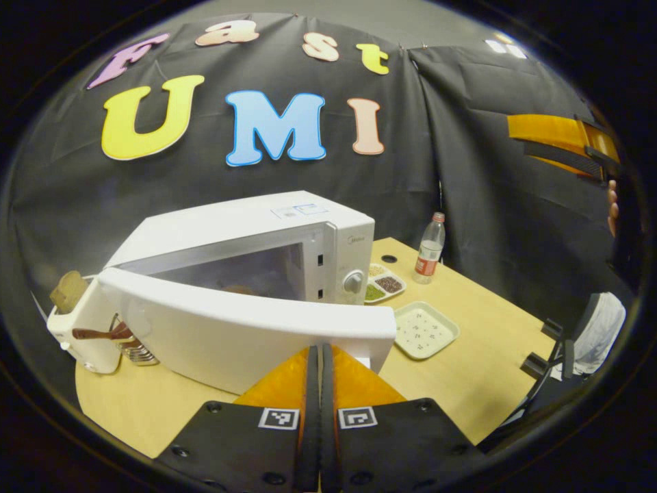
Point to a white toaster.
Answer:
(94, 352)

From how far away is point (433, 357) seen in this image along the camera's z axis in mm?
356

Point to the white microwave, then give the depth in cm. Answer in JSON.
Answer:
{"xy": [265, 226], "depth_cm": 30.0}

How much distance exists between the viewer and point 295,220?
32.6 centimetres

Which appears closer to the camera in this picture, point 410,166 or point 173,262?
point 173,262

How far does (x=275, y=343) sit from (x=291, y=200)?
0.374 meters

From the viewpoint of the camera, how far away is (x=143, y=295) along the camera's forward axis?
13.5 centimetres

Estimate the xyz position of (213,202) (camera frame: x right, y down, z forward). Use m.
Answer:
(-0.355, -0.158, 0.597)

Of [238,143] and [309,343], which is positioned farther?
[238,143]

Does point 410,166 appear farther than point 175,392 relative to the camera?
Yes

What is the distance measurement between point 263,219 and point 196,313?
227 mm

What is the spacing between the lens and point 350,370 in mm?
102

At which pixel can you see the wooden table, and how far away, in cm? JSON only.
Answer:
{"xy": [484, 370], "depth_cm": 28.9}

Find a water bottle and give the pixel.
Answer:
(429, 250)

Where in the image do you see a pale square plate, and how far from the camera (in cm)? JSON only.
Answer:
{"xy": [425, 330], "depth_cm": 44.1}

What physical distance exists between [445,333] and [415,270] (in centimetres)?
24.2

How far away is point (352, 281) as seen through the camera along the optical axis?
38.1cm

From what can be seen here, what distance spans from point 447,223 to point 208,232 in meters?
0.969

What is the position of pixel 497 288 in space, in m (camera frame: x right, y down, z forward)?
(0.785, 0.212, 0.768)

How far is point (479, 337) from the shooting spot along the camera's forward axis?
0.380m

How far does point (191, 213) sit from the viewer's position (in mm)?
381

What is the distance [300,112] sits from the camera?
2.069ft
